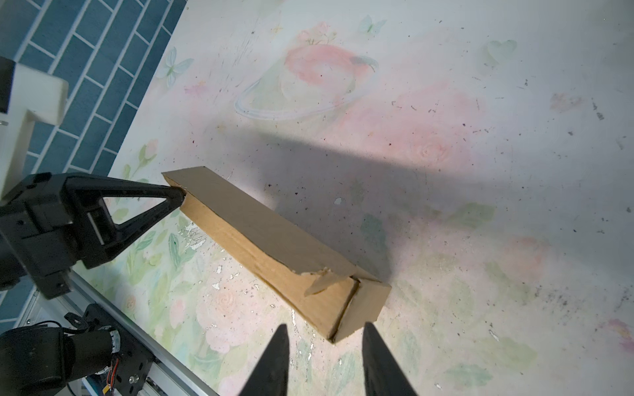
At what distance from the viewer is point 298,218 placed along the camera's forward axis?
0.34 m

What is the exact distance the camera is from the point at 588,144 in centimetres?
25.1

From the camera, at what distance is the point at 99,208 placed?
0.16 metres

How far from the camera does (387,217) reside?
11.89 inches

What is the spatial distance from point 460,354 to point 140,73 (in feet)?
2.81

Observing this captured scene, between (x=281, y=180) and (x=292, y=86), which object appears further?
(x=292, y=86)

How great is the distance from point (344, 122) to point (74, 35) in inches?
23.83

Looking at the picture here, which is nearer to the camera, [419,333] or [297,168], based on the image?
[419,333]

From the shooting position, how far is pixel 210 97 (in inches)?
18.59

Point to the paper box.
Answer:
(274,247)

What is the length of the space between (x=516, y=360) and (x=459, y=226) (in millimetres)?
137

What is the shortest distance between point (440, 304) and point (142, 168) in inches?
24.15

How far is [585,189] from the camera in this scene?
0.24 m

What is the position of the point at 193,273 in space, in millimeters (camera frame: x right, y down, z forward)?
(-223, 107, 384)

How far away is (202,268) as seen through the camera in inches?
14.96

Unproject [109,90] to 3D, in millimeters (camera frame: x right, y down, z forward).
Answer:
(-514, -264, 538)

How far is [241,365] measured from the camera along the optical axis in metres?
0.32

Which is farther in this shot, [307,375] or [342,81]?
[342,81]

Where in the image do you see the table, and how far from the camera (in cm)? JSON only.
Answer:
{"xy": [480, 172], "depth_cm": 27.9}
